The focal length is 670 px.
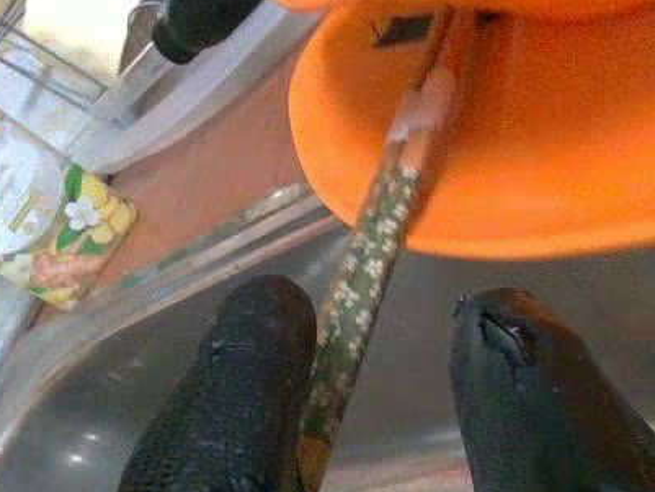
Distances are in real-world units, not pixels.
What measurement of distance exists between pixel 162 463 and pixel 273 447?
0.011 metres

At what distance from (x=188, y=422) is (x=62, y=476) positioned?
0.318 meters

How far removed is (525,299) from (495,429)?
20mm

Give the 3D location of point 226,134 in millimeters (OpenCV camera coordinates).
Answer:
(-56, -60, 361)

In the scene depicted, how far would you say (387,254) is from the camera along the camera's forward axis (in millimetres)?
131

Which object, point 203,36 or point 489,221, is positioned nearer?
point 489,221

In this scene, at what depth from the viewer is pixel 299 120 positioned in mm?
222

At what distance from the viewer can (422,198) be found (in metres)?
0.144

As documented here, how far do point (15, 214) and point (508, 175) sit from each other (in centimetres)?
29.9

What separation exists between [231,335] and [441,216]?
71 mm

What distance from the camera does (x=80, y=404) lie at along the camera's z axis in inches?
13.12

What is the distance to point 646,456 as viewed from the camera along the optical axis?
6.4 cm

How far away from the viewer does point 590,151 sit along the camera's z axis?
130 millimetres

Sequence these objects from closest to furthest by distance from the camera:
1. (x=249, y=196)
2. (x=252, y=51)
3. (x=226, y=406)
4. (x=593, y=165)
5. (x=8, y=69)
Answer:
(x=226, y=406), (x=593, y=165), (x=249, y=196), (x=252, y=51), (x=8, y=69)

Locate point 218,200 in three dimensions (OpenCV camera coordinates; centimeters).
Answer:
(-5.3, -2.2, 31.8)

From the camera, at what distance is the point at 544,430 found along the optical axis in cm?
6.9

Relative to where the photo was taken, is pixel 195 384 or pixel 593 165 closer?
pixel 195 384

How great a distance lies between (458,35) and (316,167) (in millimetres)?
54

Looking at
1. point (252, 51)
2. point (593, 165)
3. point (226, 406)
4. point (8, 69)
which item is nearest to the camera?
point (226, 406)

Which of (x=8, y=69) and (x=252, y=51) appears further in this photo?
(x=8, y=69)

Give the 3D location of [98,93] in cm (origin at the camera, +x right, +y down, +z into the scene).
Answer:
(-17.1, -11.3, 49.2)

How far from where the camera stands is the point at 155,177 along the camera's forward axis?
41.1 cm

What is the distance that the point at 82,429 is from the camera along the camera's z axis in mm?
338
